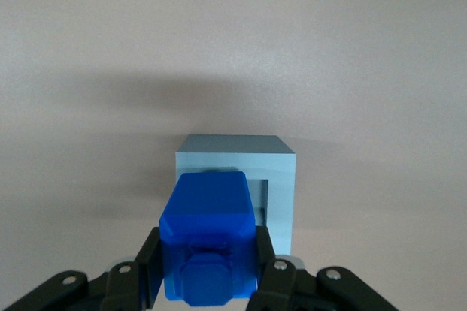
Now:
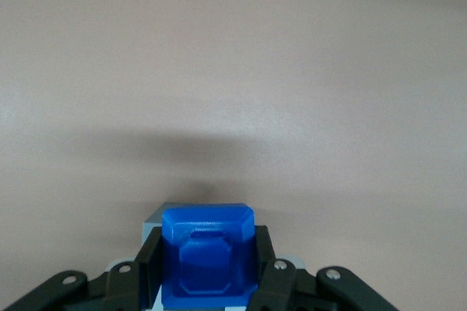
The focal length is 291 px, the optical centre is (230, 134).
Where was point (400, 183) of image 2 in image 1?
[443, 117]
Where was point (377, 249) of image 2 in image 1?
[411, 183]
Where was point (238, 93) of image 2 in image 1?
[274, 14]
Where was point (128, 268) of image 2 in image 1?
on the gripper
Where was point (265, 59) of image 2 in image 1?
out of view
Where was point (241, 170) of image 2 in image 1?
[276, 101]
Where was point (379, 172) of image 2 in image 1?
[422, 105]
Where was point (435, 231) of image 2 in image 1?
out of view
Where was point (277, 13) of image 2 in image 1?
out of view
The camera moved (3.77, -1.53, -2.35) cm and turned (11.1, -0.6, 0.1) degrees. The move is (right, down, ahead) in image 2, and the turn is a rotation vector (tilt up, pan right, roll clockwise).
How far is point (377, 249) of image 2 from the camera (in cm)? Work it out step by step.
Match in image 1: (411, 183)
Lens distortion: small
With the camera's turn undone = (411, 183) rotated by (-11.1, 0.6, -0.1) degrees = (425, 244)
Disparity in x = 425 - 377 = 48 px
Pixels from centre = 425 - 230 = 195 px
Depth = (focal length * move right - pixels from centre * move ahead) / disparity = (291 * 3.77 - 195 * (-2.35)) / 48 = (1097.07 - (-458.25)) / 48 = 1555.32 / 48 = 32.4 cm
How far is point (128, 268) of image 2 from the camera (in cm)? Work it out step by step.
Match in image 1: it moves with the camera, so can't triangulate
Depth by eye ≈ 10.5 cm
